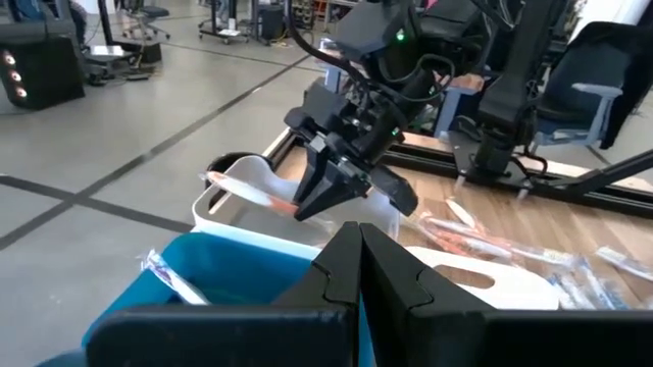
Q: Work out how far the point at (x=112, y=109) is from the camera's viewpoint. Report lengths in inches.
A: I'd estimate 111.7 inches.
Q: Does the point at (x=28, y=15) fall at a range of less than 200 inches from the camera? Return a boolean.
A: true
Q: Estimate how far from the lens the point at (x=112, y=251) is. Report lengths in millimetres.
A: Somewhere near 1494 millimetres.
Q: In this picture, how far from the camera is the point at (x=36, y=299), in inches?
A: The camera is 49.2 inches from the point at (x=36, y=299).
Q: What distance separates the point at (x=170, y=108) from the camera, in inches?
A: I'd estimate 116.7 inches.
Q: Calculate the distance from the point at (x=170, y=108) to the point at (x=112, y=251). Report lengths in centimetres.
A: They're about 182.9 centimetres apart.
